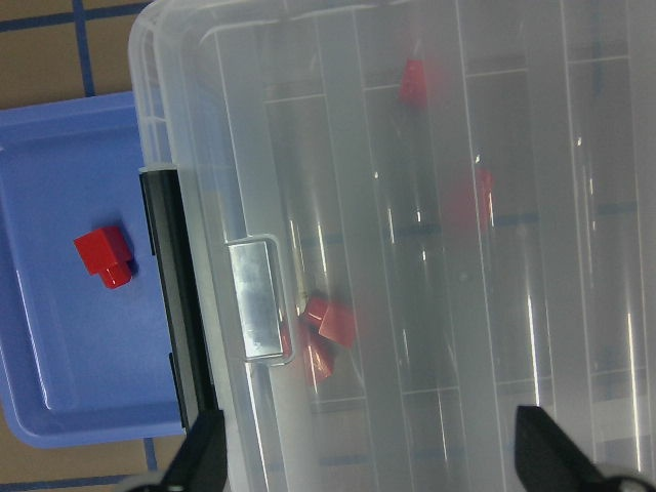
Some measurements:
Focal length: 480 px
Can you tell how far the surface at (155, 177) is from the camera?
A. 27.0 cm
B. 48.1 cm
A. 27.0 cm
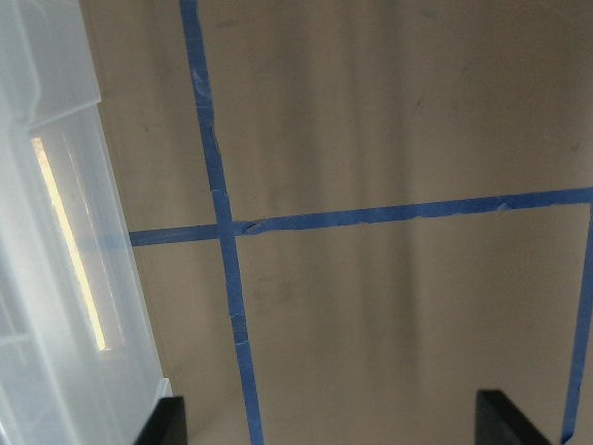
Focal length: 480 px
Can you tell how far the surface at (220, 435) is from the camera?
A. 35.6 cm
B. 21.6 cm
A. 35.6 cm
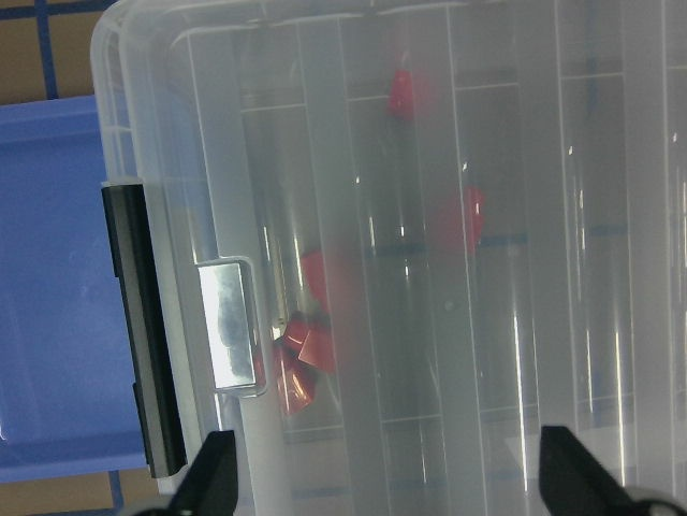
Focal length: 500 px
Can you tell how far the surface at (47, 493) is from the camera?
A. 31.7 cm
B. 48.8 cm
B. 48.8 cm
